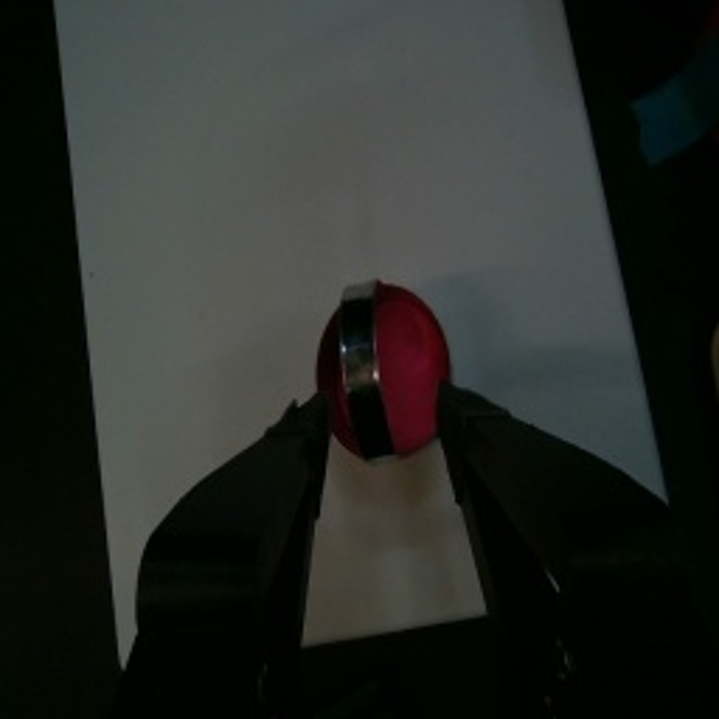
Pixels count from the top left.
Pick the nearer of the point at (661, 338) and the point at (217, 167).
point at (661, 338)
Find the depth of the point at (175, 338). Give it in inches. Leave out the unit.
9.2
I'd like the distance from the camera to the point at (304, 338). Give it in inches. Leave out the unit.
8.6
Estimate depth: the point at (273, 195). Give it in inches. Leave out the unit.
8.9
From this vantage point, how far off is the point at (116, 599)? Give it in inches. Leave out the unit.
9.2
How far is the point at (94, 37) from me, looking through this camera? Give it in inches. Leave out the unit.
10.2
